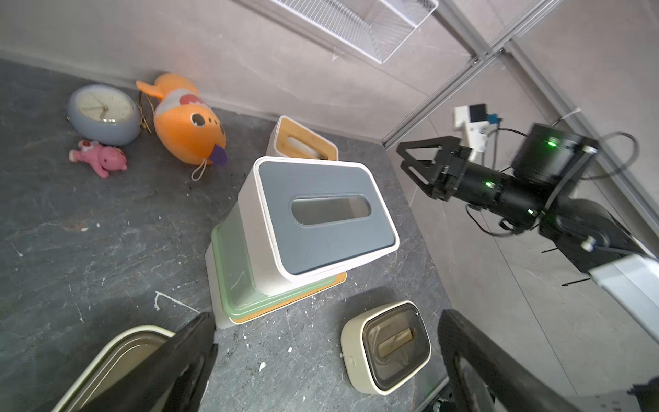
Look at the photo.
Please find the distance between the pink toy and the gripper's fingertips. (Unit: mm)
435 millimeters.
I need to center on the grey lid @ (x=314, y=193). Shift left or right?
Left.
So how far away from us is the grey lid @ (x=314, y=193) in this picture, in mm?
257 millimeters.
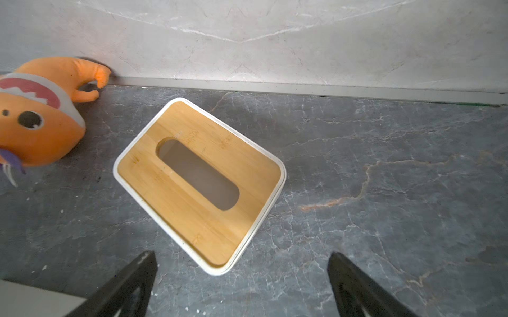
Please find the distance between the orange fish toy and the gripper's fingertips. (Unit: mm)
332 millimeters.
